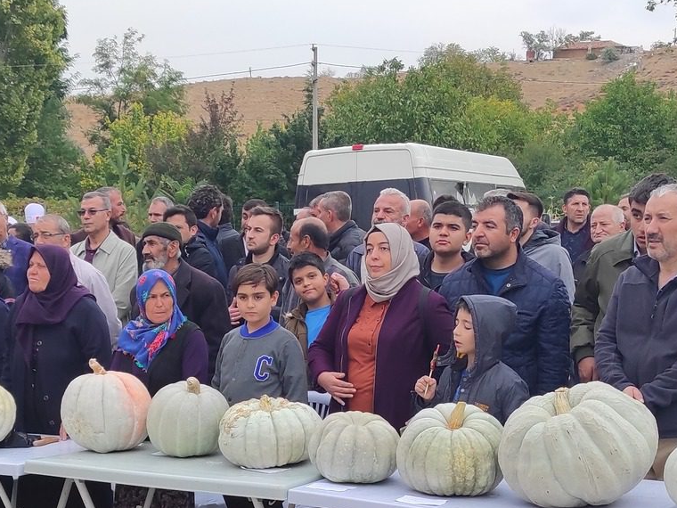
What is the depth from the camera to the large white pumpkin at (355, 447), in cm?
452.0
